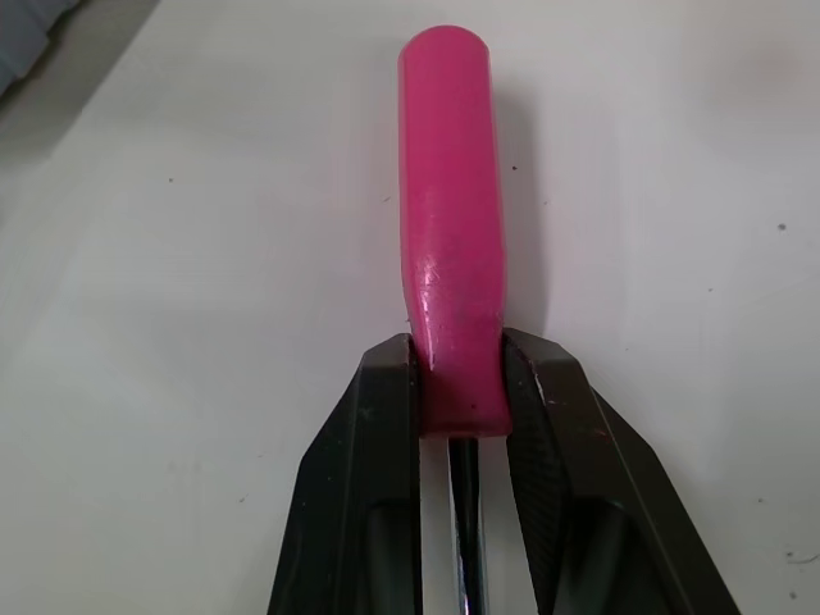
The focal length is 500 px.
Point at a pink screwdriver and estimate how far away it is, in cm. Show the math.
Pixel: (454, 258)
Opposite edges: (410, 322), (501, 318)
Size in the image = sqrt((501 - 410)^2 + (322 - 318)^2) = 91 px
True size ≈ 1.7 cm
Distance from the camera = focal length * true size / size in the image = 500 * 1.7 / 91 = 9.3 cm
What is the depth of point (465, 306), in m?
0.09
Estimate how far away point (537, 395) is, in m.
0.07
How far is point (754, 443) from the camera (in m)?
0.09
